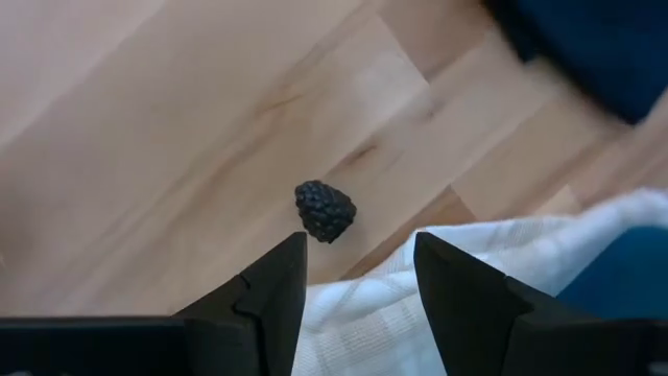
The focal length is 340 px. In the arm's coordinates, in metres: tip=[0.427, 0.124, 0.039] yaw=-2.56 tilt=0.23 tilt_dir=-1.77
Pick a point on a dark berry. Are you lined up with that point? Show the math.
Dark berry: at (328, 210)
Spot straight below the gripper: (347, 221)
Error right in the picture ≈ -0.008 m
Error up in the picture ≈ 0.005 m
Picture right, in the arm's axes = (cos(yaw), sin(yaw)) = (cos(-2.56), sin(-2.56)) = (-0.836, -0.549)
Picture up, in the arm's axes = (-sin(yaw), cos(yaw)) = (0.549, -0.836)
Move = error right × picture right + error up × picture up = -0.008 × (-0.836, -0.549) + 0.005 × (0.549, -0.836) = (0.009, 0.000) m
Goal = tip + move = (0.427, 0.124) + (0.009, 0.000) = (0.436, 0.124) m
Distance to move = √(0.009² + 0.000²) = 0.009 m
Lined up (within 0.02 m)? 0.009 < 0.02, so yes
